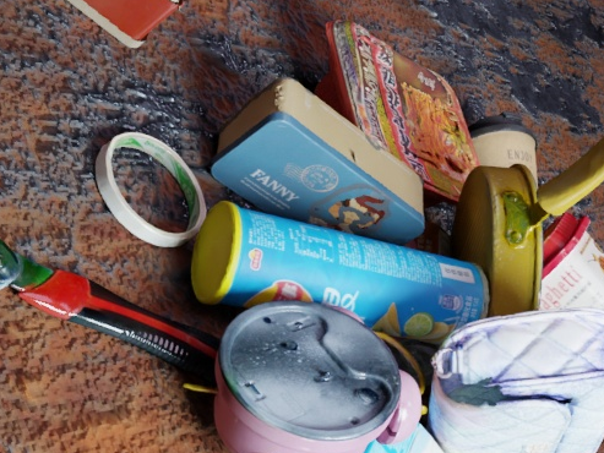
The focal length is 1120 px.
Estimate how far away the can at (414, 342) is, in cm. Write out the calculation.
Opposite edges: (448, 235), (399, 365)
True size across the view ≈ 11.7 cm
Size in the image = √((448 - 399)² + (365 - 235)²) = 139 px
Distance = focal length × true size / size in the image = 1120 × 11.7 / 139 = 94.3 cm
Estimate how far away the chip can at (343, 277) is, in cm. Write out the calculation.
Opposite edges: (193, 249), (488, 300)
True size across the view ≈ 21.6 cm
Size in the image = √((488 - 193)² + (300 - 249)²) = 299 px
Distance = focal length × true size / size in the image = 1120 × 21.6 / 299 = 80.9 cm
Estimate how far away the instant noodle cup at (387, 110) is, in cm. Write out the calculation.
Opposite edges: (326, 29), (478, 165)
True size across the view ≈ 18.7 cm
Size in the image = √((478 - 326)² + (165 - 29)²) = 204 px
Distance = focal length × true size / size in the image = 1120 × 18.7 / 204 = 102.7 cm
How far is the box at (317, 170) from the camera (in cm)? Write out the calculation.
Opposite edges: (237, 114), (406, 244)
True size across the view ≈ 16.9 cm
Size in the image = √((406 - 237)² + (244 - 114)²) = 213 px
Distance = focal length × true size / size in the image = 1120 × 16.9 / 213 = 88.9 cm
